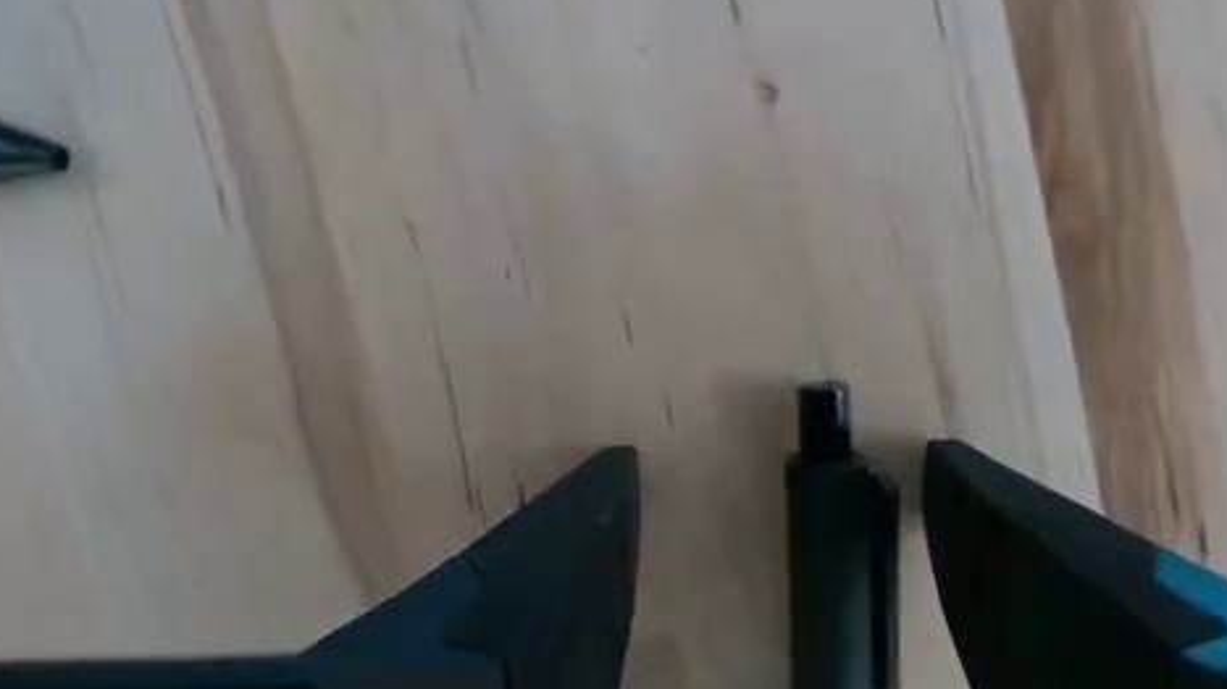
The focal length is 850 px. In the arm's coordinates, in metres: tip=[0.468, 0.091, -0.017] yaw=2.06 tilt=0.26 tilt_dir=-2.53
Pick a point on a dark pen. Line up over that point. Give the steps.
Dark pen: pixel (834, 569)
Where the gripper would land: (796, 477)
Error right in the picture ≈ 0.003 m
Error up in the picture ≈ -0.005 m
Picture right, in the arm's axes = (cos(yaw), sin(yaw)) = (cos(2.06), sin(2.06)) = (-0.470, 0.883)
Picture up, in the arm's axes = (-sin(yaw), cos(yaw)) = (-0.883, -0.470)
Move = error right × picture right + error up × picture up = 0.003 × (-0.470, 0.883) + (-0.005) × (-0.883, -0.470) = (0.003, 0.005) m
New position = tip + move = (0.468, 0.091) + (0.003, 0.005) = (0.471, 0.096) m
Distance to move = √(0.003² + 0.005²) = 0.006 m
Lined up before moving (within 0.02 m)? 0.006 < 0.02, so yes
